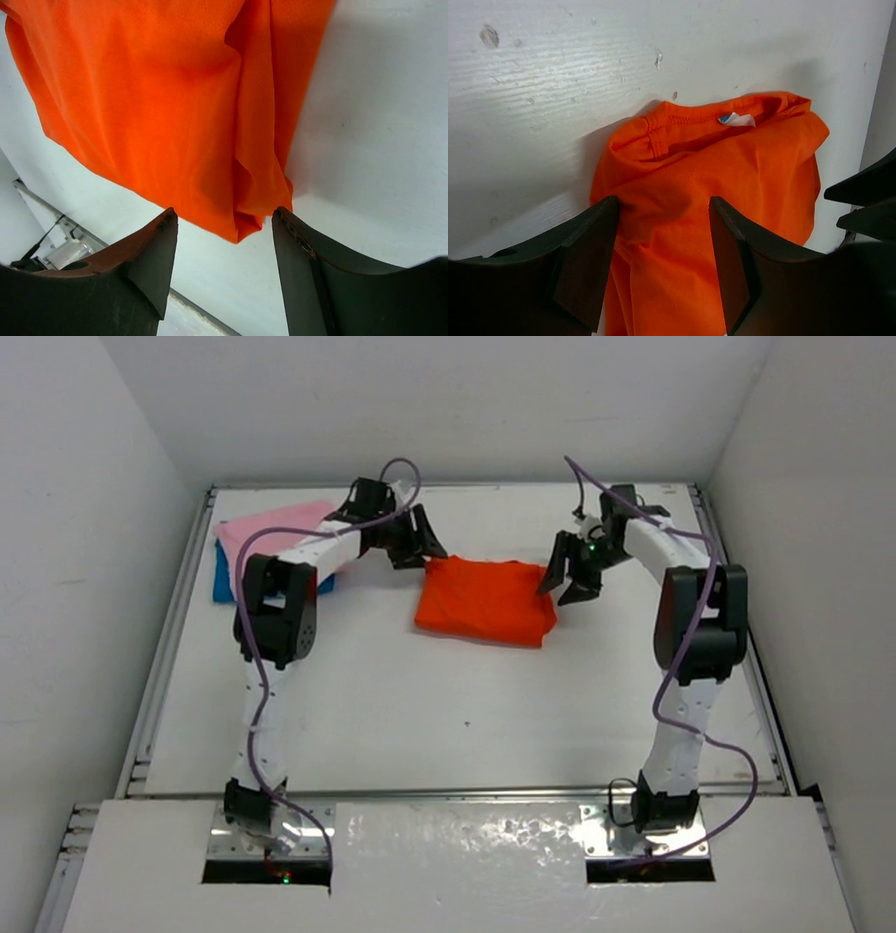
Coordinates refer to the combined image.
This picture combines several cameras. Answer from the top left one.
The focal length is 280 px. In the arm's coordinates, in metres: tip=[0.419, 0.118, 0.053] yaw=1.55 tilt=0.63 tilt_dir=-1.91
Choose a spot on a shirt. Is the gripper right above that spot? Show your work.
Shirt: at (168, 105)
Spot straight below the gripper: (248, 186)
Offset right in the picture ≈ -0.053 m
Offset up in the picture ≈ 0.041 m
Picture right, in the arm's axes = (cos(yaw), sin(yaw)) = (cos(1.55), sin(1.55)) = (0.021, 1.000)
Picture up, in the arm's axes = (-sin(yaw), cos(yaw)) = (-1.000, 0.021)
Move = offset right · picture right + offset up · picture up = -0.053 · (0.021, 1.000) + 0.041 · (-1.000, 0.021) = (-0.042, -0.052) m
Target = tip + move = (0.419, 0.118) + (-0.042, -0.052) = (0.377, 0.066) m
Distance to move = √((-0.042)² + (-0.052)²) = 0.067 m
Lined up (within 0.02 m)? 0.067 ≥ 0.02, so no
